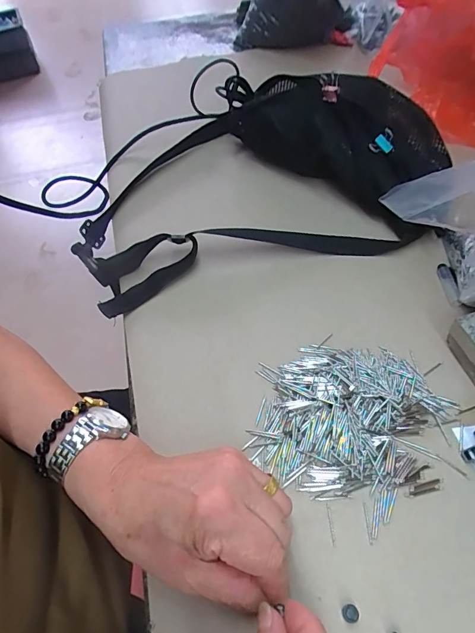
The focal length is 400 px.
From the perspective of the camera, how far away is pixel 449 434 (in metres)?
0.29

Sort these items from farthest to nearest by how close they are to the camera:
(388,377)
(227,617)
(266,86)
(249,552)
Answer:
(266,86) → (388,377) → (227,617) → (249,552)

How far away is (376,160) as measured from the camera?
391 millimetres

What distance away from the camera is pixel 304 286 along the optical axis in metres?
0.38

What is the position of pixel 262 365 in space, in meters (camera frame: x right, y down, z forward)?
(0.021, 0.041, 0.333)

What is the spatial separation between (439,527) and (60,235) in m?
1.46

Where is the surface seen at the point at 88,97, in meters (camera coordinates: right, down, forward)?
(-0.727, -1.066, 1.961)

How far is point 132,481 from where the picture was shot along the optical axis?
0.24 m

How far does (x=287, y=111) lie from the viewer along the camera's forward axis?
1.472 ft

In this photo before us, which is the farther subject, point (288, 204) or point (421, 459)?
point (288, 204)

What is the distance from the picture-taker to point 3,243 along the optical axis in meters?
1.45

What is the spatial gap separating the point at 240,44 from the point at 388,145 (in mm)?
445

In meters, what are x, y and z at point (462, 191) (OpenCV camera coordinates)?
(0.149, -0.083, 0.267)

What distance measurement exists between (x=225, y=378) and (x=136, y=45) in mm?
707

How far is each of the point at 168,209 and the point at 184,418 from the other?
0.31m

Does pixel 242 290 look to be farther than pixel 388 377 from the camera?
Yes

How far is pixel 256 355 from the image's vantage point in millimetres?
341

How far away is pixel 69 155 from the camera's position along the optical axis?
1.77 meters

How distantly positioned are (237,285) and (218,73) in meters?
0.24

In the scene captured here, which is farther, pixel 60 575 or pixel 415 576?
pixel 60 575

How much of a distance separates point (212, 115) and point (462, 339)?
0.38m

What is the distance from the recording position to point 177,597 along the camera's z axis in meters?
0.24

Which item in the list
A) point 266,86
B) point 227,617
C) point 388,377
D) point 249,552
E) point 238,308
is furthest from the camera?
point 266,86
